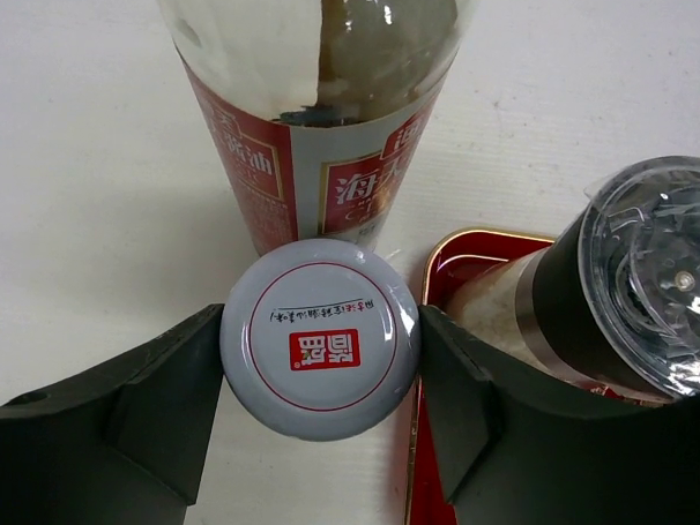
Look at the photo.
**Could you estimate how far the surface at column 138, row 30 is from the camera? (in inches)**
10.6

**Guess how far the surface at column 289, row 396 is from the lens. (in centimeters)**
12.5

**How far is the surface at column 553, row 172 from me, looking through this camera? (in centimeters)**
26.8

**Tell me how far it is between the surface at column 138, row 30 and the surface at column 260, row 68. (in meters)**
0.243

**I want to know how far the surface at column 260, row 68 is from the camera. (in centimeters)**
8.3

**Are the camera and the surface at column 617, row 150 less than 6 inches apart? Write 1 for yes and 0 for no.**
0

